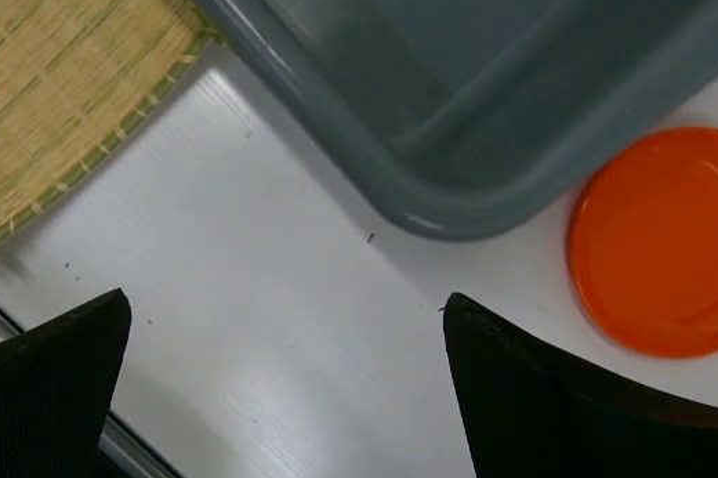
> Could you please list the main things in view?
Grey bin, orange plate, woven mat, white surface, black gripper fingers
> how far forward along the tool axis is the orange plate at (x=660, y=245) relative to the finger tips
0.148m
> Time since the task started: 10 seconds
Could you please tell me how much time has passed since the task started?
10 seconds
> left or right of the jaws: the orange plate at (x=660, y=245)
Right
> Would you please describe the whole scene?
A white surface with a few small dark specks is seen from above, between two black gripper fingers. A grey plastic bin is at the top, with part of a woven straw-coloured item at the upper left. A round orange plate sits at the right edge.
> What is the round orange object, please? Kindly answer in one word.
Plate
